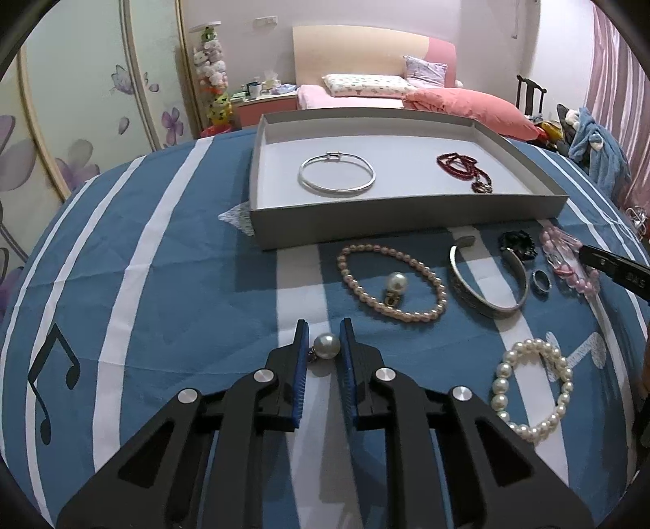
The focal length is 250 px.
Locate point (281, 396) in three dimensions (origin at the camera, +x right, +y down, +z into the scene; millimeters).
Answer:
(-14, 43, 73)

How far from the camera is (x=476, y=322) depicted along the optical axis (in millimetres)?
126

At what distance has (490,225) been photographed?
0.179 metres

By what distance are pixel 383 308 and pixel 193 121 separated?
219.1 cm

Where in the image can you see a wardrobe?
[81, 102]

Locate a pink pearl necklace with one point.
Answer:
[434,277]

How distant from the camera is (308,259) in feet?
0.520

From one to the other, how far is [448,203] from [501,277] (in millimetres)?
66

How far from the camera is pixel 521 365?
4.14 inches

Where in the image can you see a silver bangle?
(336, 175)

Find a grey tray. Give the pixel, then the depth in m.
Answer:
[406,216], 0.157 m

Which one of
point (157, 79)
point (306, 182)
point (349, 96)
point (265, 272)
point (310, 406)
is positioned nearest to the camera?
point (310, 406)

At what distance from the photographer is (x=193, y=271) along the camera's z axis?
6.04 inches

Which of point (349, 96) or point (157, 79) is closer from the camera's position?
point (157, 79)

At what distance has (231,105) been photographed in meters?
1.575

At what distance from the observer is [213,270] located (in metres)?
0.154

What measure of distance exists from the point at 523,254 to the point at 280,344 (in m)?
0.187

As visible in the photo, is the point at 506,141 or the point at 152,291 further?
the point at 506,141

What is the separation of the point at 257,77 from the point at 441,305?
2178 mm

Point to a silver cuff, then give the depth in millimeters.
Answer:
[488,281], 145 millimeters

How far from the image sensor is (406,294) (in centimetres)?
14.1

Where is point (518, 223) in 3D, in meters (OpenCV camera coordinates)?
(0.184, -0.039, 0.183)

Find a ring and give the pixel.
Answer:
(542, 281)
